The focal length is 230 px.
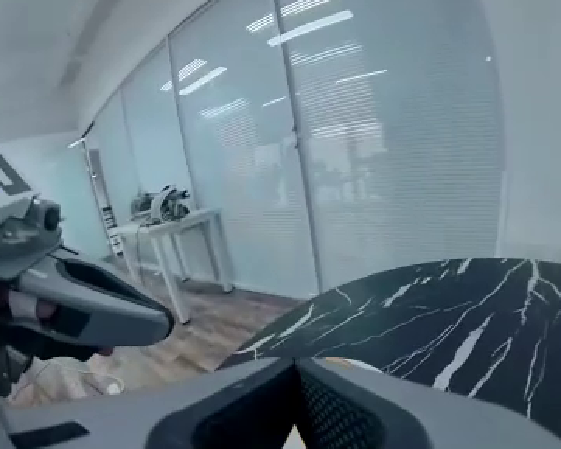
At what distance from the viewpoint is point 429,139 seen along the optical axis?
1.01 metres

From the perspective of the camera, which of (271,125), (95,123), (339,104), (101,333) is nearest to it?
(101,333)

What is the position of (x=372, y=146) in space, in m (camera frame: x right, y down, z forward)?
(0.483, -0.422, 1.175)

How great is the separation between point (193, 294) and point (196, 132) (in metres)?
1.44

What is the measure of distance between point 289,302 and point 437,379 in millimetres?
1595

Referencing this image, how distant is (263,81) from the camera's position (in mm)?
1386

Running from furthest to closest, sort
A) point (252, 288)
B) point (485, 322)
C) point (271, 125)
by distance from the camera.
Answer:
1. point (252, 288)
2. point (271, 125)
3. point (485, 322)

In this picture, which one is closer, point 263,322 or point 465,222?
point 465,222

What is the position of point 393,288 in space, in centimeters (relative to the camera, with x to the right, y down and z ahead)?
(19.7, 11.0, 37.0)

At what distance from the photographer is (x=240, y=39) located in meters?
1.38

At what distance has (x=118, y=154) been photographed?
2.60 metres

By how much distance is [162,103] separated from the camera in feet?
6.34

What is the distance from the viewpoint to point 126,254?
6.447 feet

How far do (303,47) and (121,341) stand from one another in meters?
1.55

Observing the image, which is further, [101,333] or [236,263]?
[236,263]

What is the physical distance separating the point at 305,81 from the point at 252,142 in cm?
52.1

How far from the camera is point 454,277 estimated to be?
0.35 metres

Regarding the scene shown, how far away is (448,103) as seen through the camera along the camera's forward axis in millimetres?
907

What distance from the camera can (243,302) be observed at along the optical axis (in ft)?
6.05

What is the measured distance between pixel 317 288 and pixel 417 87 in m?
1.37

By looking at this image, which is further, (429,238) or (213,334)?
(213,334)

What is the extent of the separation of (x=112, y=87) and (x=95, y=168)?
4.621ft

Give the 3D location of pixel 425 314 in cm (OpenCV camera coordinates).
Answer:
(20.6, 12.7, 28.4)
